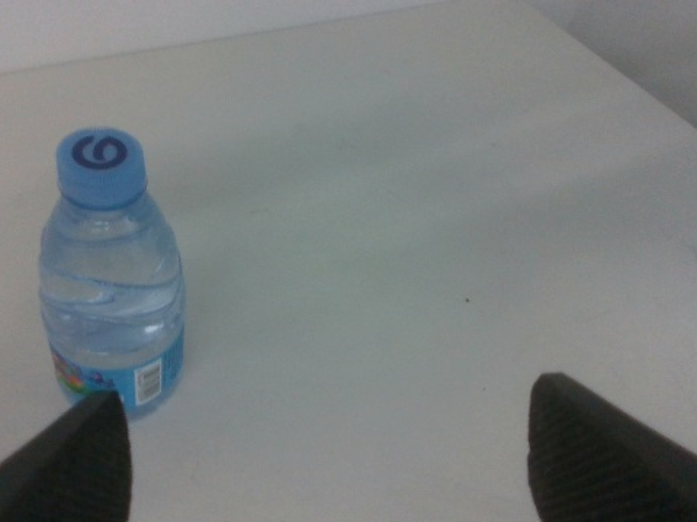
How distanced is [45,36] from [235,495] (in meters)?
0.391

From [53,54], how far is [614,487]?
56.0 cm

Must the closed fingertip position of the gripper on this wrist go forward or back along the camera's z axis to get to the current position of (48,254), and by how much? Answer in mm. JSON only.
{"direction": "forward", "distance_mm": 161}

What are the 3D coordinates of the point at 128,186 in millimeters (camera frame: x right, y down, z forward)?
(-88, -30, 259)

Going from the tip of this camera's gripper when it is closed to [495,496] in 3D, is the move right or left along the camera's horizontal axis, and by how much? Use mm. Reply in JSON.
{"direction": "right", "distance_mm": 82}

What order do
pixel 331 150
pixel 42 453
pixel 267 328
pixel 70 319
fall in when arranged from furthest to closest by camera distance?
1. pixel 331 150
2. pixel 267 328
3. pixel 70 319
4. pixel 42 453

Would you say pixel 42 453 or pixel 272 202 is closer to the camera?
pixel 42 453

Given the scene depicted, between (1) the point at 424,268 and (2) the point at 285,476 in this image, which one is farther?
(1) the point at 424,268

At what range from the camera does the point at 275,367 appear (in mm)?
395

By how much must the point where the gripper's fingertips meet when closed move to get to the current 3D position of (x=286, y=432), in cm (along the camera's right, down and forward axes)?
(-3.2, 6.5, 24.6)

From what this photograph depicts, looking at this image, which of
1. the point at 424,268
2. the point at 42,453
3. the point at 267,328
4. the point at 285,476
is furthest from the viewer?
the point at 424,268

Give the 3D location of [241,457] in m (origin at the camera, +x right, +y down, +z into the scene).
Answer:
(-0.057, 0.105, 0.350)

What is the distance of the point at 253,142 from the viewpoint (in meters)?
0.553

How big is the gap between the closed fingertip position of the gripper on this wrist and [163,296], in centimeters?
19.7

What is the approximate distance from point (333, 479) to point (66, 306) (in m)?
0.165

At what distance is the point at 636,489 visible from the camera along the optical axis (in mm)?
87

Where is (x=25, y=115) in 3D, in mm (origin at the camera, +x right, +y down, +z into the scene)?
(-255, -115, 509)

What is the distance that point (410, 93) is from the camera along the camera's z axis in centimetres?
65.2

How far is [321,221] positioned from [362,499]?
221 millimetres

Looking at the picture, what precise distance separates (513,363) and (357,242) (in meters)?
0.140

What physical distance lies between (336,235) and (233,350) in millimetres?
133

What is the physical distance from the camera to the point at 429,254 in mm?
495

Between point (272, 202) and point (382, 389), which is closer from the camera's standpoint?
point (382, 389)

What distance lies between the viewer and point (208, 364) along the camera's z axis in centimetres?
38.8

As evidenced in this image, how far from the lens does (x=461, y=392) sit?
1.338 ft

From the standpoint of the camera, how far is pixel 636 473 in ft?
0.287

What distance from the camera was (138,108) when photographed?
21.58 inches
